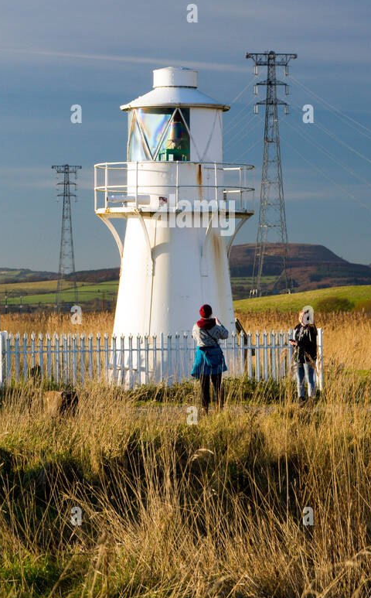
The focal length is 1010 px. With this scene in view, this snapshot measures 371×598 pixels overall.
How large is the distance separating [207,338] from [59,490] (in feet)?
17.7

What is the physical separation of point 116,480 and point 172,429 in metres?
2.03

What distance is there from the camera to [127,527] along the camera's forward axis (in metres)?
8.97

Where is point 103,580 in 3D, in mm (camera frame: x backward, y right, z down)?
(-7810, -627, 2142)

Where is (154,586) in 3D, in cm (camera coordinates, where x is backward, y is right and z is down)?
(-777, -24, 217)

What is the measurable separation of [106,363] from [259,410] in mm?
8316

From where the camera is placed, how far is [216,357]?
16.4 metres

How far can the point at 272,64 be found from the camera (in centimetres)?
5322

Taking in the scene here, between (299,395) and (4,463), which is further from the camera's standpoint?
(299,395)

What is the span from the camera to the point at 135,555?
26.9ft

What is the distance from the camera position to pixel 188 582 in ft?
25.3

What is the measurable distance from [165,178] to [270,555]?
1691cm

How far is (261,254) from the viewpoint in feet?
180

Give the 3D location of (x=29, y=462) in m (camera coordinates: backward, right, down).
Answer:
(-12.44, -1.90, 1.99)

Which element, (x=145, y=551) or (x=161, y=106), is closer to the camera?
(x=145, y=551)

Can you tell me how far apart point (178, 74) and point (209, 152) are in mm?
2156

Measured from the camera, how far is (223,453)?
42.8 feet

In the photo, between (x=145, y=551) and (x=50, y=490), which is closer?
(x=145, y=551)

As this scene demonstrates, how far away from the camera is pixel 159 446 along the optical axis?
13115 mm

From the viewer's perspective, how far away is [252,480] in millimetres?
10974

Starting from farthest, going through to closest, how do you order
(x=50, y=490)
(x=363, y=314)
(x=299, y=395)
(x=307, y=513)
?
(x=363, y=314)
(x=299, y=395)
(x=50, y=490)
(x=307, y=513)

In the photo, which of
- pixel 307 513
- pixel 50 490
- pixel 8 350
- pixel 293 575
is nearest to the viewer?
pixel 293 575

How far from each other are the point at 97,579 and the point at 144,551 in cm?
43
